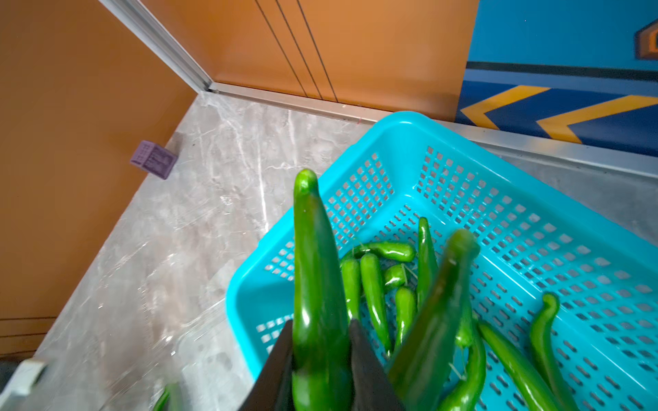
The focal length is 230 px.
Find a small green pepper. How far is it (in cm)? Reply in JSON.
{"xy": [312, 266], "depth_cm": 8.0}
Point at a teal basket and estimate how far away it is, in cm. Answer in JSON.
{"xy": [410, 120], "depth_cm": 22.0}
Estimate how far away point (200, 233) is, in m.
0.420
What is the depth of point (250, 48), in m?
0.421
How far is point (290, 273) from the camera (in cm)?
27.0
